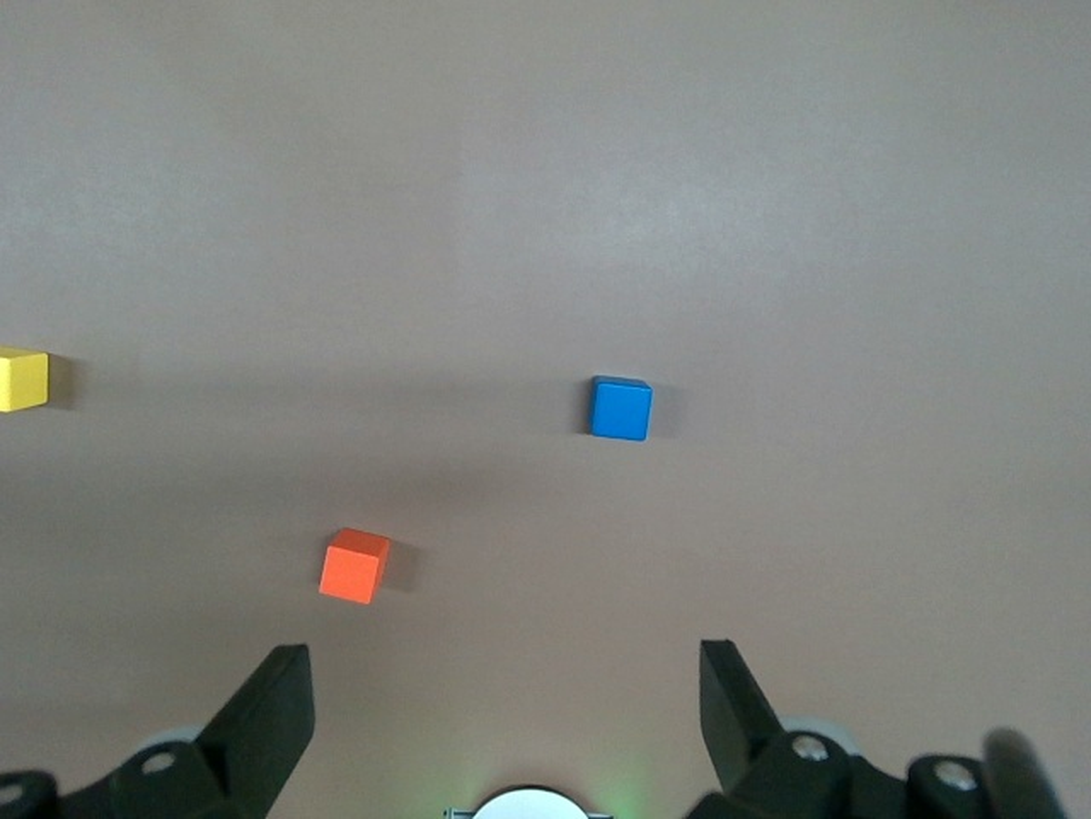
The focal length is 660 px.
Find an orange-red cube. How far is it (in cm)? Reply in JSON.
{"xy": [352, 567], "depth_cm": 62.3}
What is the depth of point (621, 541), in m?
0.669
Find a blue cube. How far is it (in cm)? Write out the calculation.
Position in the image: (621, 410)
Opposite edges: (588, 405), (651, 412)
Apparent size = √((651 − 588)² + (412 − 405)²) = 63 px
Actual size ≈ 5.6 cm
Depth = focal length × actual size ÷ apparent size = 660 × 5.6 ÷ 63 = 58.7 cm
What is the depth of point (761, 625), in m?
0.688
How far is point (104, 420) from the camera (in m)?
0.642
